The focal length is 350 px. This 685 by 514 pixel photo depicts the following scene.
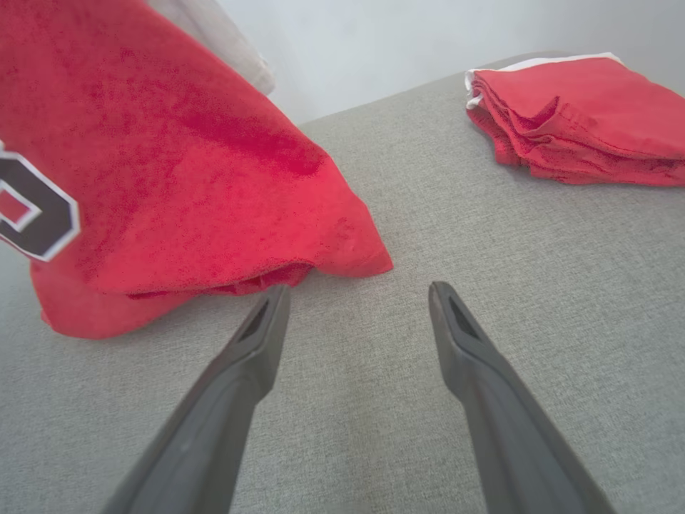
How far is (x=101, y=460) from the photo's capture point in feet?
0.662

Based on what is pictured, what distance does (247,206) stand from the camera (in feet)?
0.680

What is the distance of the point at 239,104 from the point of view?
19.1cm

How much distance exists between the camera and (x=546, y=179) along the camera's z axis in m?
0.239

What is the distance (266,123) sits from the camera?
19.9 cm

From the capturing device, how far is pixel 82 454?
208mm

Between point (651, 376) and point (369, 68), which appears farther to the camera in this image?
point (369, 68)

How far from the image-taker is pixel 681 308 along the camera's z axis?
0.521ft

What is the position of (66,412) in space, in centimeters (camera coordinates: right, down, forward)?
(-18.2, 10.3, 22.8)

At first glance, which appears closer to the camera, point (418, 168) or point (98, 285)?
point (98, 285)

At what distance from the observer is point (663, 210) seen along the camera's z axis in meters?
0.197

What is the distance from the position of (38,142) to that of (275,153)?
112 millimetres

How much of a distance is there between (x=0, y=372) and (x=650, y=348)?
0.437 meters

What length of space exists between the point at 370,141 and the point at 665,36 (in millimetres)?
612

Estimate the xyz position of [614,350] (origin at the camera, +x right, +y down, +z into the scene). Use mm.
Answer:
(136, 46, 156)

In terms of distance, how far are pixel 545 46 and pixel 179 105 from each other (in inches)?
23.89

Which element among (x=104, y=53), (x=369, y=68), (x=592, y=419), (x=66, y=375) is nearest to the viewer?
(x=592, y=419)

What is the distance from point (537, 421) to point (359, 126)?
36.7 centimetres

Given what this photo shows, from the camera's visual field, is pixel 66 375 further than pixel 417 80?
No

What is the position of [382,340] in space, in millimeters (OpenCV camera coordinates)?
(23, 48, 196)

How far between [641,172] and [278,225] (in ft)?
0.760

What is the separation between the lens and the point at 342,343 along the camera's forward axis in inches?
7.97

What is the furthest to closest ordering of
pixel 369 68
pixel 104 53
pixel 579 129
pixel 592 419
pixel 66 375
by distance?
pixel 369 68 > pixel 66 375 > pixel 579 129 > pixel 104 53 > pixel 592 419
